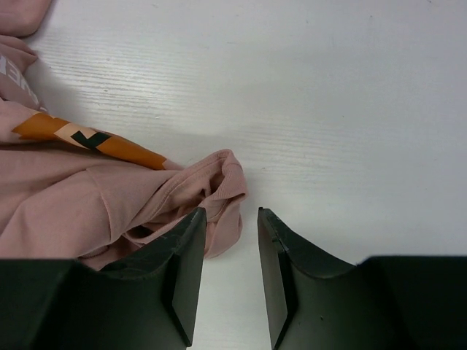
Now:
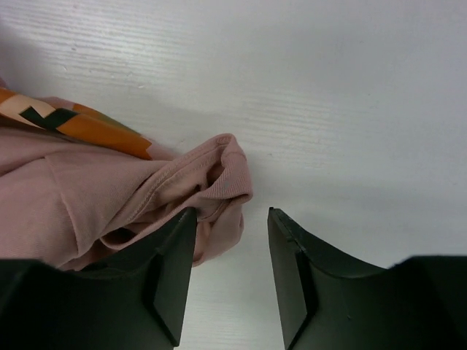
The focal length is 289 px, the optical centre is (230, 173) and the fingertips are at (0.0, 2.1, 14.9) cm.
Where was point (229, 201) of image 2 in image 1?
[229, 201]
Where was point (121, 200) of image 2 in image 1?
[144, 199]
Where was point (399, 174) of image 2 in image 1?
[375, 182]
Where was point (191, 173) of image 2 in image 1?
[197, 180]
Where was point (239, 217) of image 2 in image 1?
[238, 217]
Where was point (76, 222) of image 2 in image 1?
[110, 214]
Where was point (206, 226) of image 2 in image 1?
[211, 225]
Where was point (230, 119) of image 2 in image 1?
[229, 140]
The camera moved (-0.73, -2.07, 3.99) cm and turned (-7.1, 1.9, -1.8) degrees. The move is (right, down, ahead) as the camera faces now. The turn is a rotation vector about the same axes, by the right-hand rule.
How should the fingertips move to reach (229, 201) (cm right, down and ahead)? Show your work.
In image 1: (229, 201)
Lens distortion: small
Corrected for the turn = (229, 201) rotated by (7.1, -1.9, 1.8) degrees = (219, 165)
Parallax in y = 165 - 201 = -36 px
Pixels from centre = 165 - 173 = -8 px
Depth = (focal length × move down - pixels from centre × move ahead) / parallax = (289 × (-2.07) - (-8) × 3.99) / (-36) = (-598.23 - (-31.92)) / (-36) = -566.31 / (-36) = 15.7 cm
Right of the camera = (x - centre x) × depth / focal length = (229 - 230) × 15.7 / 289 = -0.1 cm
Down from the camera = (y - centre y) × depth / focal length = (201 - 173) × 15.7 / 289 = 1.5 cm
From the fingertips = (right, down, depth) - fingertips = (-0.1, 1.5, 15.7) - (0.0, 2.1, 14.9) = (-0.1, -0.6, 0.8) cm
Is that point where the fingertips would close? maybe
